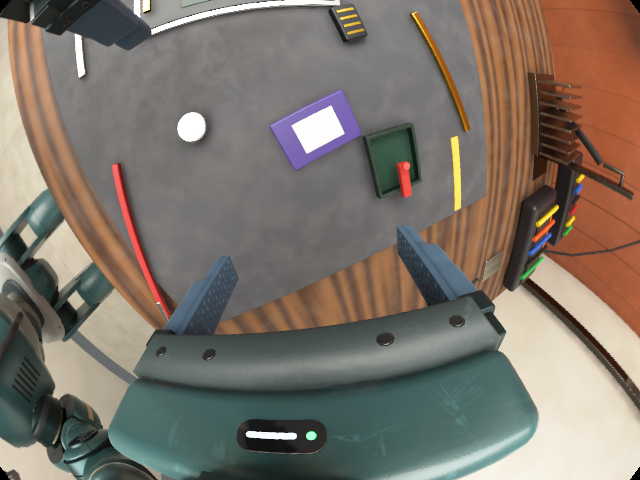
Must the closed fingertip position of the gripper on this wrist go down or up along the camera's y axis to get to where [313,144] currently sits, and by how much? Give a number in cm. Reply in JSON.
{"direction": "up", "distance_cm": 13.8}

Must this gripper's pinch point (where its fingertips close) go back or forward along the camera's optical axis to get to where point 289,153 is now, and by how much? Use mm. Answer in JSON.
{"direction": "forward", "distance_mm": 145}

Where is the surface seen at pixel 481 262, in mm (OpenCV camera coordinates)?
(500, 70, 611)

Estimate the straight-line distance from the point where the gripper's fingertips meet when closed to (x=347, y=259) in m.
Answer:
0.276

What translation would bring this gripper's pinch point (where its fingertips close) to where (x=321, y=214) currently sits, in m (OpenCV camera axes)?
(0.007, -0.049, 0.211)

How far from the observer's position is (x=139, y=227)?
0.282m

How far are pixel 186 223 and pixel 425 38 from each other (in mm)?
470

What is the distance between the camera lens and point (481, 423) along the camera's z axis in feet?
0.091

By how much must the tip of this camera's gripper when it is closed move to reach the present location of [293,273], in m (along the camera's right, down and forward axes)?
(-0.041, 0.048, 0.250)

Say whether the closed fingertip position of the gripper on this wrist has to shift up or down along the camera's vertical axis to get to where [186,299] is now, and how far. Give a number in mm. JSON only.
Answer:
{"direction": "down", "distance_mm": 22}

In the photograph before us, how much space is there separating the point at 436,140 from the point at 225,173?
34.8cm

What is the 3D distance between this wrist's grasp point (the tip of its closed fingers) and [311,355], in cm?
9.9

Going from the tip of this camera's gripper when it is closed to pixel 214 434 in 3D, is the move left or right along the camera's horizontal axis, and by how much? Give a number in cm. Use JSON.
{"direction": "left", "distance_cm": 1.8}

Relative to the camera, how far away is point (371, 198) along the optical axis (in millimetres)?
375

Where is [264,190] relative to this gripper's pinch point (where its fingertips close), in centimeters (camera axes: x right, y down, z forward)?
(-7.3, -7.9, 16.7)

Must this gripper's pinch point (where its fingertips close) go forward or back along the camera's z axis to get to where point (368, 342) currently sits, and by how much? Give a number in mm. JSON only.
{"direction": "back", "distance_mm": 97}

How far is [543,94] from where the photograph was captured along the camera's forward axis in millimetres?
331

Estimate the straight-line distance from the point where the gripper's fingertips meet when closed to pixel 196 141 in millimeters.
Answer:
220

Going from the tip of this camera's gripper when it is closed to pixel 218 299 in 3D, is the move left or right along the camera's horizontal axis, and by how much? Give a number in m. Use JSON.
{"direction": "left", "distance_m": 0.054}

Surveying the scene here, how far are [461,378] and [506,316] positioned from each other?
5.077 feet
